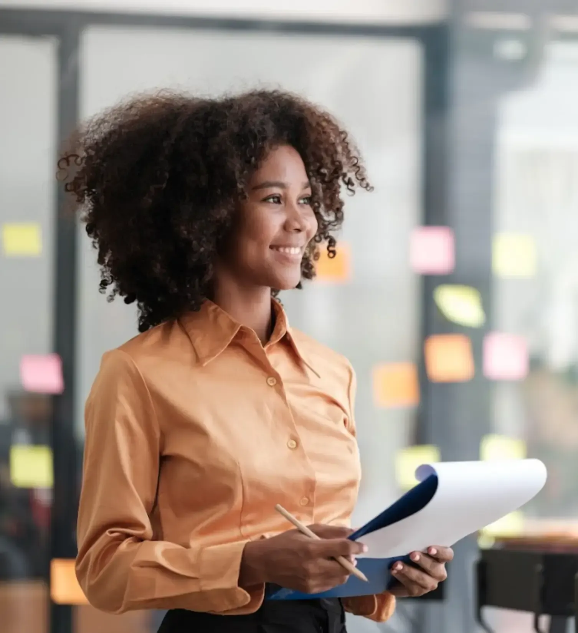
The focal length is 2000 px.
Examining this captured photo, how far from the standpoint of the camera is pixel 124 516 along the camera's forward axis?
9.59 ft

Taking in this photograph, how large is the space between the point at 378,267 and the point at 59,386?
1.32 m

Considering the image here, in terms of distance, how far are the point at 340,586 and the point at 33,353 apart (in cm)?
442

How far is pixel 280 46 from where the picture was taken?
25.1ft

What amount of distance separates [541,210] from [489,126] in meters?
0.40

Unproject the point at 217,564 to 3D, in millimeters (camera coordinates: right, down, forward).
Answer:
(-102, 351, 2827)

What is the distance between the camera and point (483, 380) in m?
7.78

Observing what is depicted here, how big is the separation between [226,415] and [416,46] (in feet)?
16.2

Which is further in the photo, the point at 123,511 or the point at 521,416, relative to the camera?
the point at 521,416

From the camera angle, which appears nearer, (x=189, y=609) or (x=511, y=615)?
(x=189, y=609)

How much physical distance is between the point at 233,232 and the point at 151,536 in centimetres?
59

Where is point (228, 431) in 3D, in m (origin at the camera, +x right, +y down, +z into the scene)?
(-0.09, 0.17, 3.03)

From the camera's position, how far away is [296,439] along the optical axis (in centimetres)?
314

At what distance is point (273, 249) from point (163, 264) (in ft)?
0.60

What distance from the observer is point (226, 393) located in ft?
10.2

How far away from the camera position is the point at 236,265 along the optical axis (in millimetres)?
3316

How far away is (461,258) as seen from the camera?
25.4 ft

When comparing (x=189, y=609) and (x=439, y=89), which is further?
(x=439, y=89)

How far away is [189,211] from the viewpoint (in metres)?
3.24

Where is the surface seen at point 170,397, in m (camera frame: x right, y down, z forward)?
(-0.18, 0.12, 3.00)

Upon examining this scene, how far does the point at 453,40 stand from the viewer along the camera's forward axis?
7.83 m
